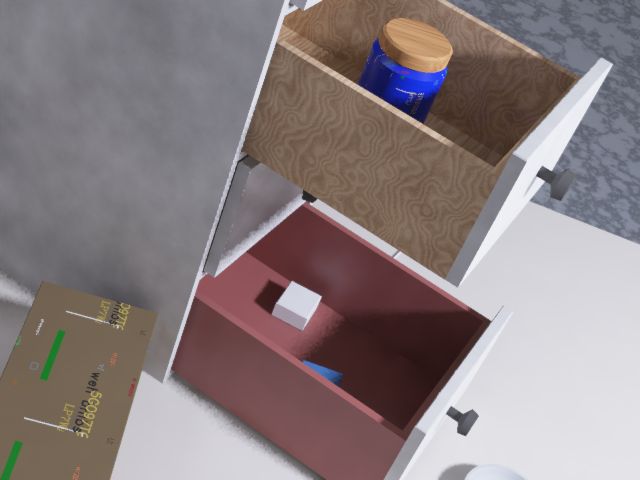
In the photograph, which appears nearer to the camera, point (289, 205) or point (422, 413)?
point (422, 413)

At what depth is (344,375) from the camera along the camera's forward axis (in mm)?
1096

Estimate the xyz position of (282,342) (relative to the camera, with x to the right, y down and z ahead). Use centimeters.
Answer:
(-4.0, 10.8, 110.4)

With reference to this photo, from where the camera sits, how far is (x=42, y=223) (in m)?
1.009

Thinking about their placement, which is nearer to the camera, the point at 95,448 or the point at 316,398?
the point at 95,448

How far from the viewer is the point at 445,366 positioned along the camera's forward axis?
3.674ft

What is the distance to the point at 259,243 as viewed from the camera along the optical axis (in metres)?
1.174

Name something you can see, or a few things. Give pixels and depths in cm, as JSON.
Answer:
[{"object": "block", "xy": [296, 305], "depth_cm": 112.1}]

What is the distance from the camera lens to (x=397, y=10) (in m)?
0.954

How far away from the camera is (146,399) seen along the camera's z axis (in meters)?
1.009

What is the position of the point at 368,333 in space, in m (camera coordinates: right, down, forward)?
(0.054, 0.103, 1.154)

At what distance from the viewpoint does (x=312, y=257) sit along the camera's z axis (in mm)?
1144

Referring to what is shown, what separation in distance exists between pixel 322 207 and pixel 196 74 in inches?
19.86

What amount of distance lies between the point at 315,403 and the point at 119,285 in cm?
21.8

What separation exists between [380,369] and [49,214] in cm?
38.2

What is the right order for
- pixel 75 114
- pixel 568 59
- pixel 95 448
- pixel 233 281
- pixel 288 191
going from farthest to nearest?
pixel 568 59, pixel 233 281, pixel 288 191, pixel 75 114, pixel 95 448

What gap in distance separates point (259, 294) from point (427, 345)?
19.1 centimetres

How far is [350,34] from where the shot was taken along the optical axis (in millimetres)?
991
